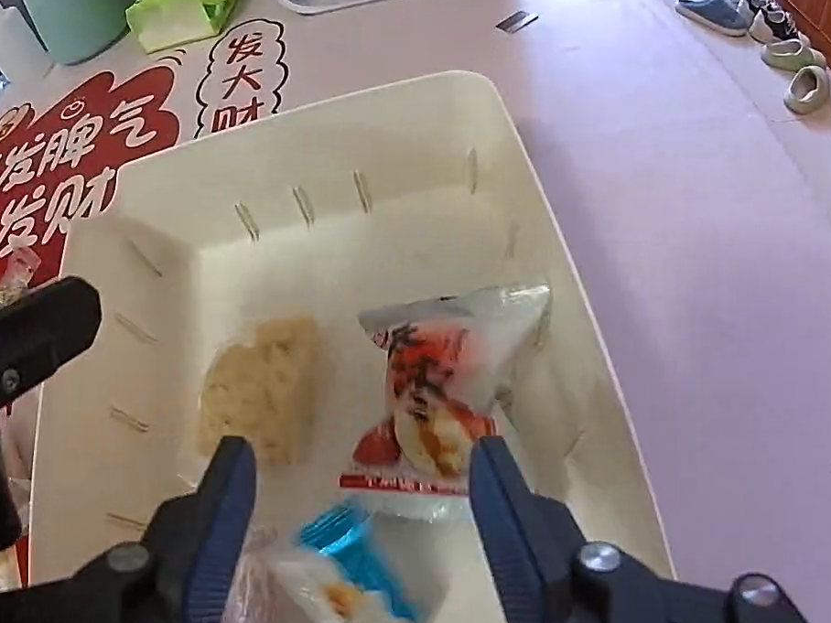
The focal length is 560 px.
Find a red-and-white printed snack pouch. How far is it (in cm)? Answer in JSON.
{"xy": [452, 353], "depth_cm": 22.3}
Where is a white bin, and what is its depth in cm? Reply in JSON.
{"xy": [402, 192], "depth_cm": 33.1}
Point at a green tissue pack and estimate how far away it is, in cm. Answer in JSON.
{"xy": [188, 2], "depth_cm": 47.5}
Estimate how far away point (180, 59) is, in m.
0.506
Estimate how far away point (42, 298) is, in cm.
11.0
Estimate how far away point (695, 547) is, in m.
0.206
